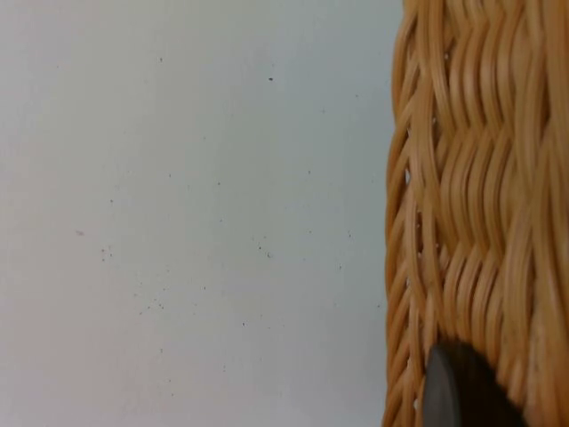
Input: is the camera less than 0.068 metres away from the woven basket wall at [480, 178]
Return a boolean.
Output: false
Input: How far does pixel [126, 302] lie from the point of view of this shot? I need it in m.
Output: 0.227 metres or so.
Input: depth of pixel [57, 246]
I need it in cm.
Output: The camera is 21.3 centimetres from pixel [57, 246].
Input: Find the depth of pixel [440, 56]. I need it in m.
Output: 0.108 metres.
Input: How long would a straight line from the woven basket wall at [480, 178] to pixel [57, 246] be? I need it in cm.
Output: Straight line: 16.9 centimetres.
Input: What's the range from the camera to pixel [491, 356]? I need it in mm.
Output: The camera is 100 millimetres from pixel [491, 356].
